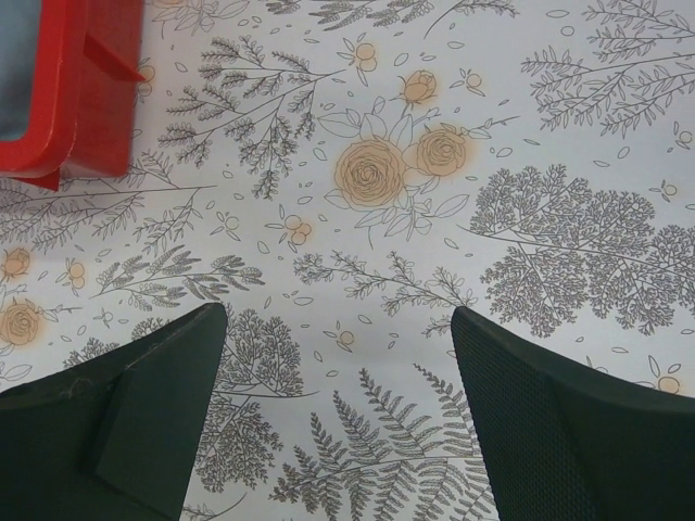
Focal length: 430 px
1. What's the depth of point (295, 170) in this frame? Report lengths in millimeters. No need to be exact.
It's about 246 mm away.
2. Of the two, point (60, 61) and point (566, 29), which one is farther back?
Point (566, 29) is farther.
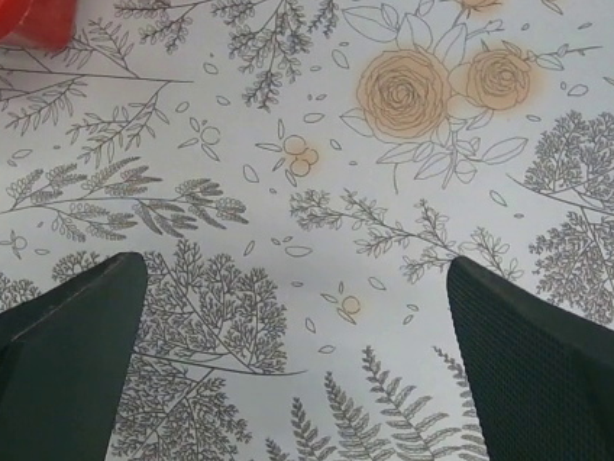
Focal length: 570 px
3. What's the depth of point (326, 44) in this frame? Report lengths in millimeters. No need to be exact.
It's about 241 mm away.
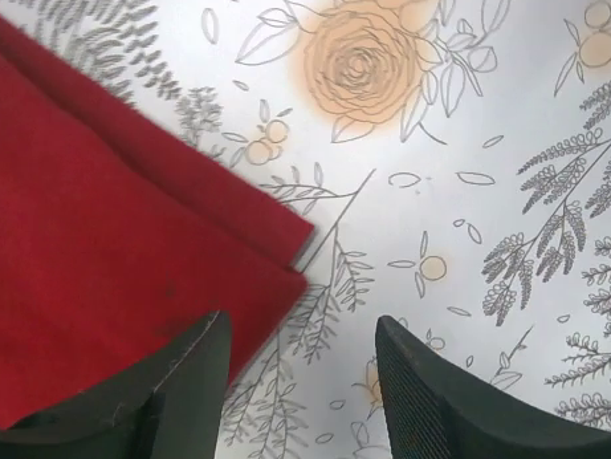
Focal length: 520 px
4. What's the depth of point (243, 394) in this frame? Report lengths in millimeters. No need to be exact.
It's about 206 mm away.
